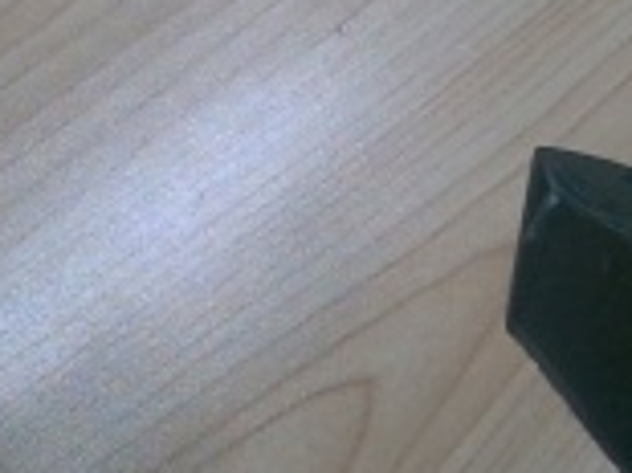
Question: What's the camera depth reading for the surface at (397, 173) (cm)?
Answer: 16.6 cm

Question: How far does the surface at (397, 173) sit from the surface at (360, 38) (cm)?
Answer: 3.1 cm

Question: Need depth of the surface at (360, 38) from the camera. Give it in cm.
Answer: 18.0 cm

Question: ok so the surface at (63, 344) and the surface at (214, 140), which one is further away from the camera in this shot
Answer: the surface at (214, 140)

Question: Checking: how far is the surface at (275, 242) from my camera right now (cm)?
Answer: 15.3 cm

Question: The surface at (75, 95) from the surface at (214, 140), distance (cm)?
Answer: 2.7 cm

